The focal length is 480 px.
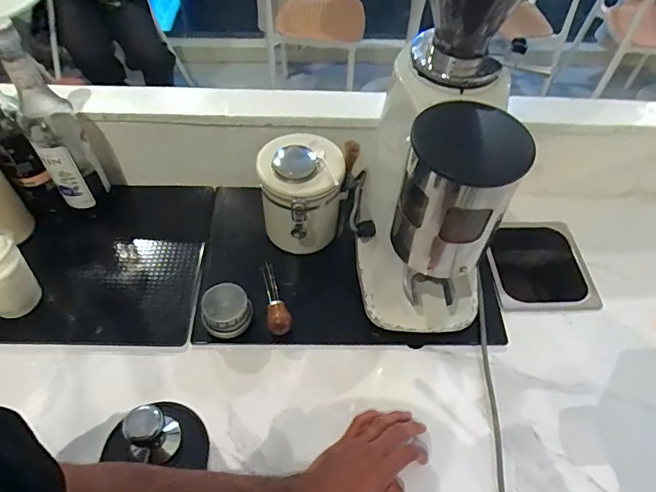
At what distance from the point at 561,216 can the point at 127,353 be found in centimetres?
72.3

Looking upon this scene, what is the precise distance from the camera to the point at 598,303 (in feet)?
2.358

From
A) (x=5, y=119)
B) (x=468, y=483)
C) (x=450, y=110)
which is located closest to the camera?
(x=450, y=110)

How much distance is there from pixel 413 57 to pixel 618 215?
50.5 centimetres

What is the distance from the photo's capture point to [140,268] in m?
0.804

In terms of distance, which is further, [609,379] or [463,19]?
[609,379]

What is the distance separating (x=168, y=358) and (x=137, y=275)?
229 mm

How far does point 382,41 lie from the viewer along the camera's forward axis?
1.937 m

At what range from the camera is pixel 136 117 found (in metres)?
0.683

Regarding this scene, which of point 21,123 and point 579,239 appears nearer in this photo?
point 21,123

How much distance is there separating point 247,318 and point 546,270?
0.495 m

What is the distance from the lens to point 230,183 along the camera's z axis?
0.803m

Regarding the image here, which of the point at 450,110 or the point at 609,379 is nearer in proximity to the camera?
the point at 450,110

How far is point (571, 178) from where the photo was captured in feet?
2.655

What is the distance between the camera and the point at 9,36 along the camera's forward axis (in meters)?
0.537

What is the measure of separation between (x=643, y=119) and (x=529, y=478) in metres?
0.577

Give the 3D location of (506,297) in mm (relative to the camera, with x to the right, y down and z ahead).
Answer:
(268, 77, 722)

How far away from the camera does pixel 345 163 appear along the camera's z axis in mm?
675

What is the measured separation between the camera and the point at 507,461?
1.910ft

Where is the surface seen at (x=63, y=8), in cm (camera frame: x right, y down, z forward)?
(-72.7, -65.3, 131.9)

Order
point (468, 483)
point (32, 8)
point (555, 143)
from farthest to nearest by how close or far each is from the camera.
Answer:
point (32, 8) → point (555, 143) → point (468, 483)

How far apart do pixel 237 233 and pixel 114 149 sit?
22.7 cm

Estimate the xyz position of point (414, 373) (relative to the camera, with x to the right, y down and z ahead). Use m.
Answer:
(0.119, 0.174, 0.656)
